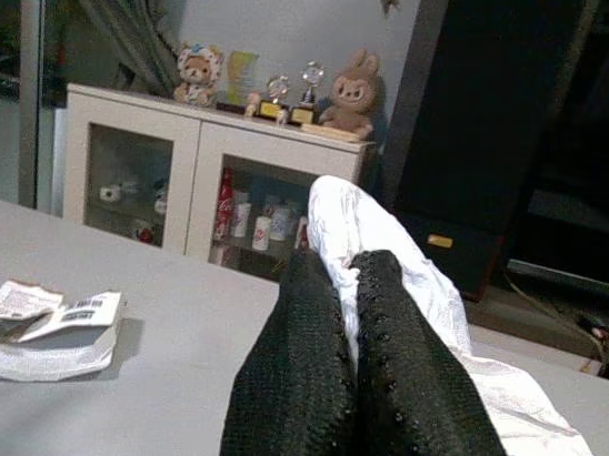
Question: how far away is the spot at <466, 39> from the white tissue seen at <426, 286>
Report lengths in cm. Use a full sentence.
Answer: A string stretched from the white tissue seen at <426, 286> to the spot at <466, 39> would measure 86.2 cm.

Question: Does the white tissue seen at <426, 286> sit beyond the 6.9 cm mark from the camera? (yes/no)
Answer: yes

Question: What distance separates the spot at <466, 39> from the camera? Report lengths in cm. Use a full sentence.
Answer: In camera coordinates, the spot at <466, 39> has a depth of 84.2 cm.

